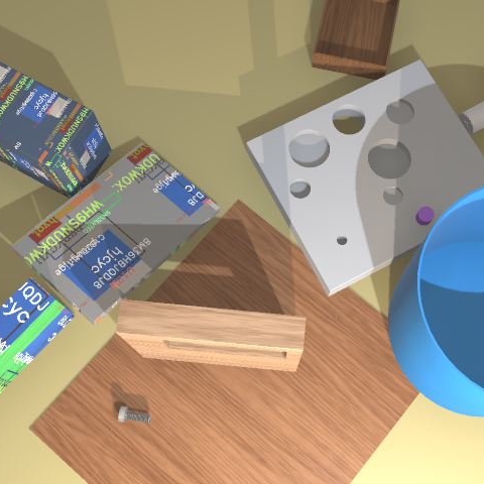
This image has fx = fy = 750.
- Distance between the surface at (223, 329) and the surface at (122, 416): 18.2 cm
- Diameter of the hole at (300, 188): 2.2 cm
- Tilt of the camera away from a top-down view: 17 degrees
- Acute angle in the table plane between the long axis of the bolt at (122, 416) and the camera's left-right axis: 11 degrees
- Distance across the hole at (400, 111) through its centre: 3.1 cm
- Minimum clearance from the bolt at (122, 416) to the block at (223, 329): 5.1 cm
